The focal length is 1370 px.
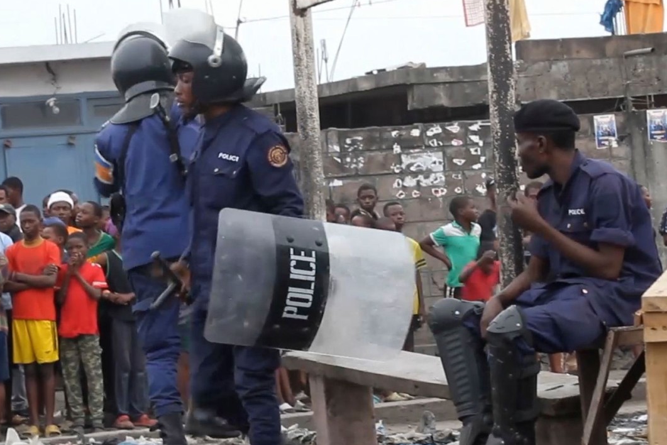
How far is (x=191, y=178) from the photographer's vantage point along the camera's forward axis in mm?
5674

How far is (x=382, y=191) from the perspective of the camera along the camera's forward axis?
13.6 metres

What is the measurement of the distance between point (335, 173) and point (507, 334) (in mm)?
8822

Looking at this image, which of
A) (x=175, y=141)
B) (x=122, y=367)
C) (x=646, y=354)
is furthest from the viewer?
(x=122, y=367)

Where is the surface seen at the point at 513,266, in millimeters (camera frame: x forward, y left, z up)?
(6077, -801, -197)

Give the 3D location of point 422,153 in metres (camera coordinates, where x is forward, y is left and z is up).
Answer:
(13.68, -0.89, 0.69)

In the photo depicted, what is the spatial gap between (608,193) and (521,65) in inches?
411

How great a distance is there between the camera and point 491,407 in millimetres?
5014

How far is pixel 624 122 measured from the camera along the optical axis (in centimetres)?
1440

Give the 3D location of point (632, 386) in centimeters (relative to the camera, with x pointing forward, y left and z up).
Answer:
(517, -113, -62)

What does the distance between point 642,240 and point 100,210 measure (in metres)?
5.12

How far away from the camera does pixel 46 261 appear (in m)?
8.86

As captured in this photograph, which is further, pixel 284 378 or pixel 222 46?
pixel 284 378

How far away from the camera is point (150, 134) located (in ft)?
21.0

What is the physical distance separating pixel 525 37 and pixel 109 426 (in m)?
14.0

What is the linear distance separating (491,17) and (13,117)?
12.2 meters

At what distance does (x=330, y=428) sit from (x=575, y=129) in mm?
2461

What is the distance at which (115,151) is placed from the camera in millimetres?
6448

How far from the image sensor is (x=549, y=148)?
5121 mm

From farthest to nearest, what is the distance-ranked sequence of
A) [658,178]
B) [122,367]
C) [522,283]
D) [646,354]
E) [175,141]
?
[658,178] > [122,367] > [175,141] > [522,283] > [646,354]

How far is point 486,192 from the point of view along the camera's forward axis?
44.8 ft

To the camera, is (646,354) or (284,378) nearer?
(646,354)

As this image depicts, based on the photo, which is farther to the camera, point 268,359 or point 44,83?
point 44,83
